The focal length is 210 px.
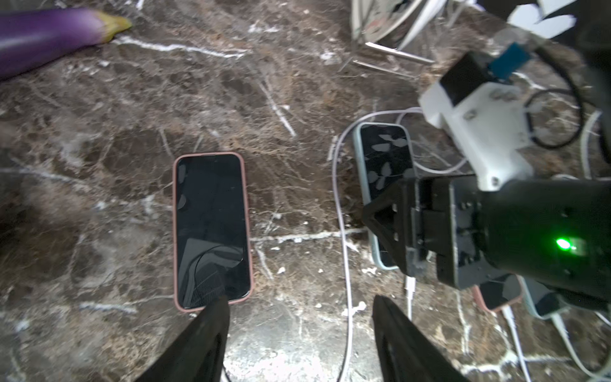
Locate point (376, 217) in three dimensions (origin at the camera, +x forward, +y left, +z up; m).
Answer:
(0.191, -0.068, -0.027)

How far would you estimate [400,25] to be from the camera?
24.6 cm

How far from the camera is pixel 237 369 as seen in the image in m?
0.20

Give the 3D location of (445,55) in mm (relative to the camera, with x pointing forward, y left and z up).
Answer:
(390, -265, 221)

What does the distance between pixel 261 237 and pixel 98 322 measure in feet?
0.52

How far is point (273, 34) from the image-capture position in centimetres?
31.8

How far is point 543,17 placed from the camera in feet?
1.51

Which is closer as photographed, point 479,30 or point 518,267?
point 518,267

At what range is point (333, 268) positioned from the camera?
25.0cm

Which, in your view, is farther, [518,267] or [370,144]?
[370,144]

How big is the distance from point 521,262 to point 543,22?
0.66m

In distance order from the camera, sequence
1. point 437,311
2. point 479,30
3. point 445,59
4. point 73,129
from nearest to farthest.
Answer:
point 73,129, point 437,311, point 445,59, point 479,30

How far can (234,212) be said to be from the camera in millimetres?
231

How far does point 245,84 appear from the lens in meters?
0.29

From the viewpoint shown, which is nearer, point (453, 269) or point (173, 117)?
point (453, 269)

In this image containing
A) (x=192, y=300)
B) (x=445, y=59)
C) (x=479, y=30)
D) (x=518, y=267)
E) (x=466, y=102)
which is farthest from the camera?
(x=479, y=30)

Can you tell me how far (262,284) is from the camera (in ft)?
0.75

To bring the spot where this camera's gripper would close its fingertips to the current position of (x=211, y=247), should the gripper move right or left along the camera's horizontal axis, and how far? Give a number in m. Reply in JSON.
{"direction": "left", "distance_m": 0.090}

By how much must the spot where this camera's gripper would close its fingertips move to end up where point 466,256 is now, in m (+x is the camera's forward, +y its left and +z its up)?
(0.030, -0.097, 0.011)

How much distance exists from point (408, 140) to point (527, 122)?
13.3cm

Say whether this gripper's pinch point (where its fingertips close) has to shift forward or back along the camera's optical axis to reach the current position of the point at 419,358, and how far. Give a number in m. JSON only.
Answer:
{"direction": "back", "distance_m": 0.033}

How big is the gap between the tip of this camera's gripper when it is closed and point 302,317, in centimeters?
15.7

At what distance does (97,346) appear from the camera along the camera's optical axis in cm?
18.8

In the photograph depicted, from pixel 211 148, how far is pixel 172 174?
50mm

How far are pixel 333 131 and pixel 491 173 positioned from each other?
0.20 meters

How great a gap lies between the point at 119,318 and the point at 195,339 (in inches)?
7.71

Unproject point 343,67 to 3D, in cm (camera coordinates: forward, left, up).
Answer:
(33.1, -6.7, 17.0)
